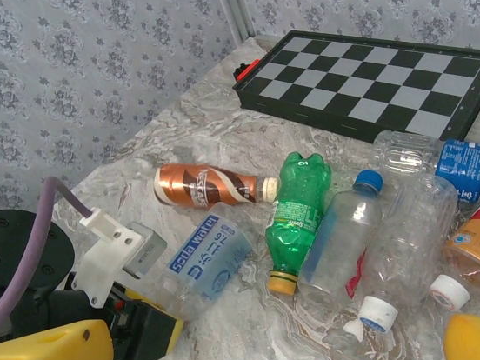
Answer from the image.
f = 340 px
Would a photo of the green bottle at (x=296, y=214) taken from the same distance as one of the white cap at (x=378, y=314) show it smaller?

no

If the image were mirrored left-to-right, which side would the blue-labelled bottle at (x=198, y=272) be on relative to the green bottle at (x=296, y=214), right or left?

right

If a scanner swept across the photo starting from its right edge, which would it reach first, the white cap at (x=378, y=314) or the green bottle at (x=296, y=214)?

the white cap

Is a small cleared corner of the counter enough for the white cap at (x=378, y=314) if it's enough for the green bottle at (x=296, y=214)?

yes

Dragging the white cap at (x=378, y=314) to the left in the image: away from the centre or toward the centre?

toward the centre

